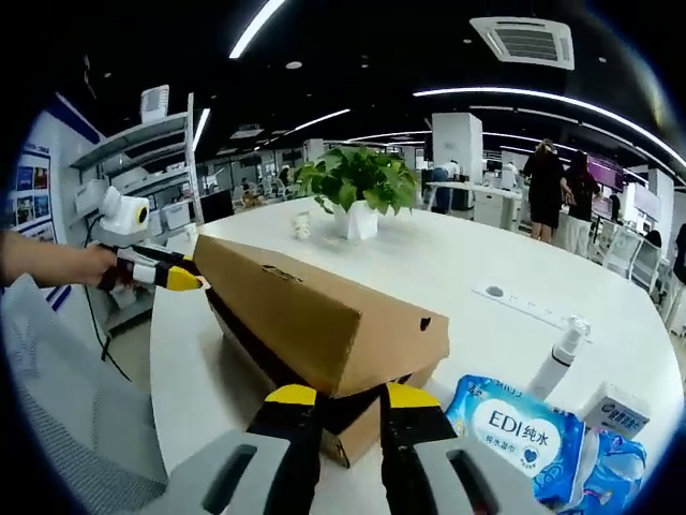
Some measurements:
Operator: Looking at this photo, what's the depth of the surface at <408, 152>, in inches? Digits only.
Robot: 224.9
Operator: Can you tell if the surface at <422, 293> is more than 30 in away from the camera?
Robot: No
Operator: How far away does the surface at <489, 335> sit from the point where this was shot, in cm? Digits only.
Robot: 29.6
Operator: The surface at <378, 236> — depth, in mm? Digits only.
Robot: 743
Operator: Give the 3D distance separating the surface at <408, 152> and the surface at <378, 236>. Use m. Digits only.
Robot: 6.246
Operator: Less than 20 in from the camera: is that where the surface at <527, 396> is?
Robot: Yes
